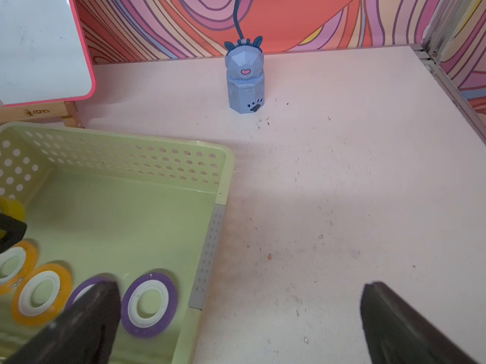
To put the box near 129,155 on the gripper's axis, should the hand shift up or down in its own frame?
Move the gripper down.
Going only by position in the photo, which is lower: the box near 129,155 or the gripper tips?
The gripper tips are lower in the photo.
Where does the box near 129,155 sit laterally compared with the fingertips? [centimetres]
Probably 14.5 centimetres to the left.
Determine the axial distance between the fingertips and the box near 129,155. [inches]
Still 8.4 inches.
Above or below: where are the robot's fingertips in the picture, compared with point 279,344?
The robot's fingertips appear above point 279,344 in the picture.
